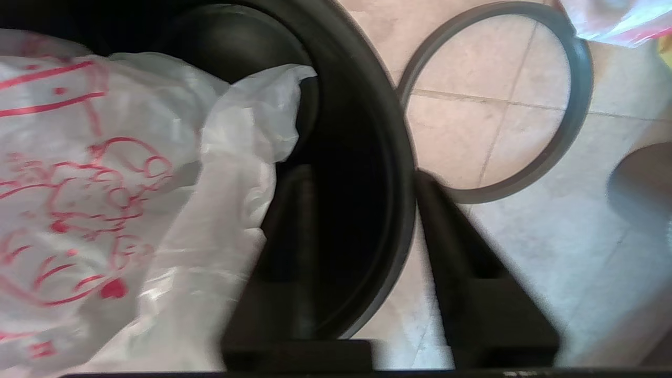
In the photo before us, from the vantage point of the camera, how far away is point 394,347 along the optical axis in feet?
2.115

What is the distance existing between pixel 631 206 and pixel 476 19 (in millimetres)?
344

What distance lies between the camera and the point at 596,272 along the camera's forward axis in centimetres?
59.9

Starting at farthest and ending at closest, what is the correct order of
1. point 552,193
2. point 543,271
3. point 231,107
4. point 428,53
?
point 543,271 > point 552,193 > point 428,53 > point 231,107

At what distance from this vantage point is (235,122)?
20.1 cm

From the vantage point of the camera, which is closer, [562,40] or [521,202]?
[562,40]

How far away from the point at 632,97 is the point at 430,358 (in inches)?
21.69

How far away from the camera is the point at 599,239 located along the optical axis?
55.9cm

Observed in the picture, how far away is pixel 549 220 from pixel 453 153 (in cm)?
21.1

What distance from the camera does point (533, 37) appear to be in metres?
0.392

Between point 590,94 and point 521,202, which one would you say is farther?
point 521,202

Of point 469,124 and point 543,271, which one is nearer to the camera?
point 469,124

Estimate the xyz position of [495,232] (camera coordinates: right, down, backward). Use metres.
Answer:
(0.247, 0.067, -0.529)

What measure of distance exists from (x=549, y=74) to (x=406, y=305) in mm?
410

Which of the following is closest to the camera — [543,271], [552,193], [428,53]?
[428,53]

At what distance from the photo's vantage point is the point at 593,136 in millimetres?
462

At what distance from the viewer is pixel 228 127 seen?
0.198m

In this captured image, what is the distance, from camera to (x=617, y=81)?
0.429 metres

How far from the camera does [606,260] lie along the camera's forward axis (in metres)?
0.585

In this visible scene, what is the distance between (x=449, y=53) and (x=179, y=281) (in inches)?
14.38

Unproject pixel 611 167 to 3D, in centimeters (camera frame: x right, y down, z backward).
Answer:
(39.9, -3.2, -48.9)

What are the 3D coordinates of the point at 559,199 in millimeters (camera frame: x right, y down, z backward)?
(334, 14, -507)

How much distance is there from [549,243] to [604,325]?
0.303m
